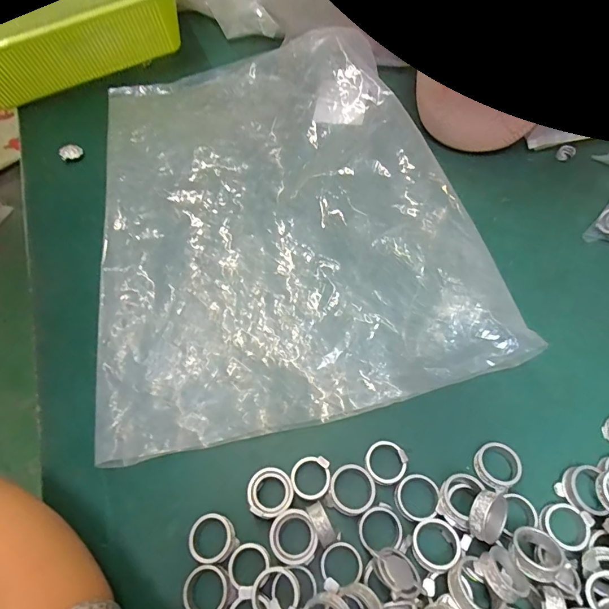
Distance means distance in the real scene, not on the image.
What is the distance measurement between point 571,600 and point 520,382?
12.4 cm

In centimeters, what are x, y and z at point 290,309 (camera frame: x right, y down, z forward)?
(-1.1, 0.4, 32.3)

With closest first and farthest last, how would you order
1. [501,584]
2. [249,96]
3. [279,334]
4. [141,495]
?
1. [501,584]
2. [141,495]
3. [279,334]
4. [249,96]

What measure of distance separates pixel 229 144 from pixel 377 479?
12.75 inches

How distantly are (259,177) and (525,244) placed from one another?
243 millimetres

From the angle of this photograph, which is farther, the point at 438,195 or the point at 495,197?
the point at 495,197

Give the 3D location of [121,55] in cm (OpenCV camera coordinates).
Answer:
(-22.3, -30.2, 50.7)

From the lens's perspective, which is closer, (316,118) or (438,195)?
(438,195)

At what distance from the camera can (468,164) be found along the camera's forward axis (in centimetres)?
40.0

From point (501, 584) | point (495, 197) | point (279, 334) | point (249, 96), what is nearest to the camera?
point (501, 584)

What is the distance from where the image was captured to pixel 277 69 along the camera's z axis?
1.402 ft

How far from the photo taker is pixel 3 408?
1.02 metres

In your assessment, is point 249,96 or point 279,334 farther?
point 249,96

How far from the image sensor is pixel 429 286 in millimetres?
287

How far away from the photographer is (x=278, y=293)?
0.33 m

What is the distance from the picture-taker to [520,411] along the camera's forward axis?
11.02 inches

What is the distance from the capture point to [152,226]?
0.36 m

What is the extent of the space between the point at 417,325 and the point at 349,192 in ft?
0.43

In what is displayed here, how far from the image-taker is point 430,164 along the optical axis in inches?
13.83

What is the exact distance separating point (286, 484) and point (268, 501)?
1.5cm

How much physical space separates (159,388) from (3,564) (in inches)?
4.73

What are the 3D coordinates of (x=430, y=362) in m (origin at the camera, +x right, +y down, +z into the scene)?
(0.084, 0.038, 0.277)

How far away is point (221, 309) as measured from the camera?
0.32 m
